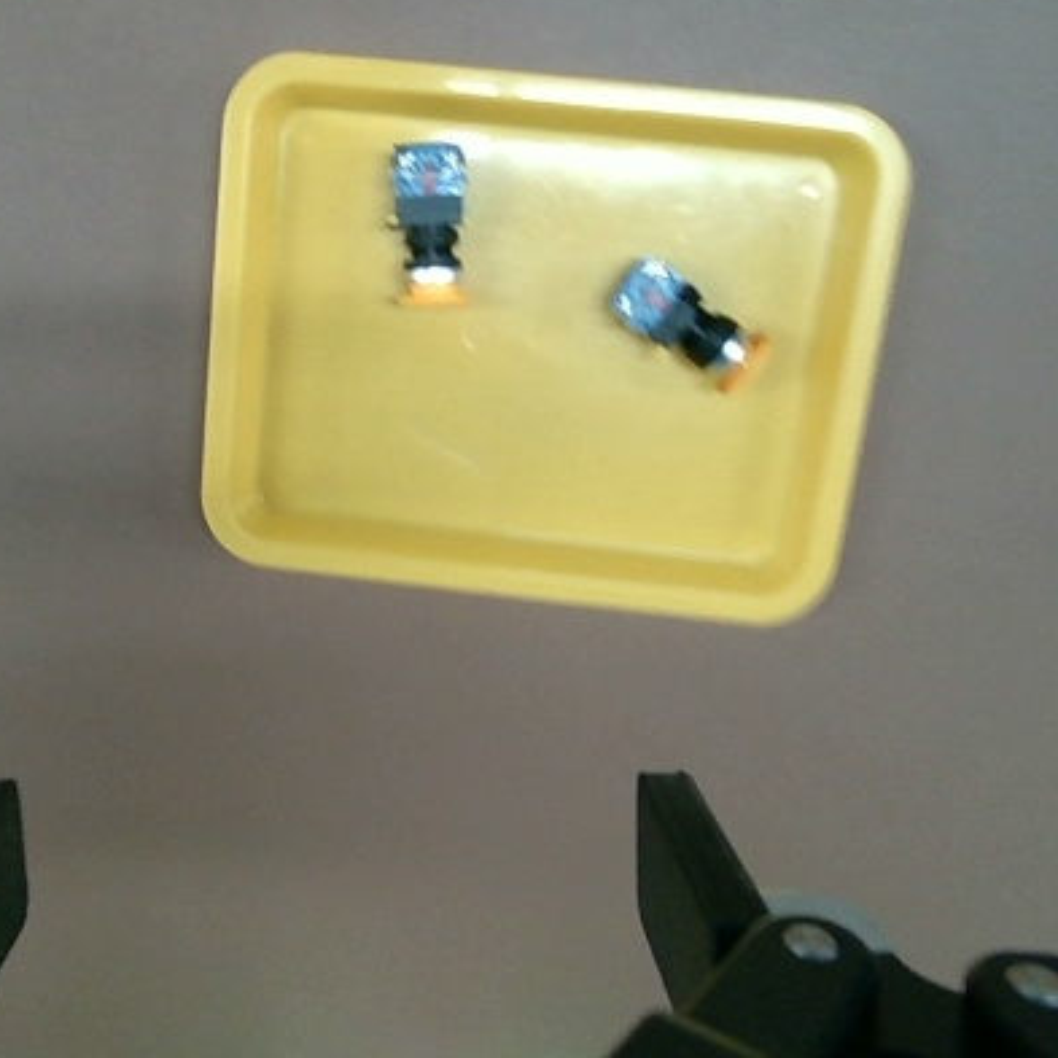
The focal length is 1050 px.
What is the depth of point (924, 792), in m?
0.580
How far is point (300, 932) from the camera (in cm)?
63.1
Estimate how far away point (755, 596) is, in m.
0.541
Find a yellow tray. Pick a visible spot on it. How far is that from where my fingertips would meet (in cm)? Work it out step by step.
Where the fingertips would meet: pixel (330, 795), depth ~ 16.4 cm
Yellow tray: pixel (529, 453), depth ~ 56.1 cm
Ahead = object depth - fingertip depth = 56.1 - 16.4 = 39.7 cm
Right of the fingertips ~ 8.0 cm
Down from the fingertips ~ -4.0 cm
Distance = sqrt(ahead**2 + right**2 + down**2) = sqrt(39.7**2 + 8.0**2 + (-4.0)**2) = 40.7 cm
